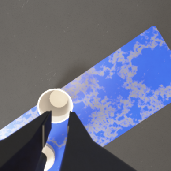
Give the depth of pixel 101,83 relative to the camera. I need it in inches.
Around 20.5in.
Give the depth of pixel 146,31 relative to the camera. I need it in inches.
Around 20.0in.
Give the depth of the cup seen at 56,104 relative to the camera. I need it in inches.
Around 20.4in.
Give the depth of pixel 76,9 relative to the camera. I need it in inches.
Around 19.3in.
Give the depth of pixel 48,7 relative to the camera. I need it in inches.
Around 19.0in.
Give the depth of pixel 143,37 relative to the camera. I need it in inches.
Around 20.1in.
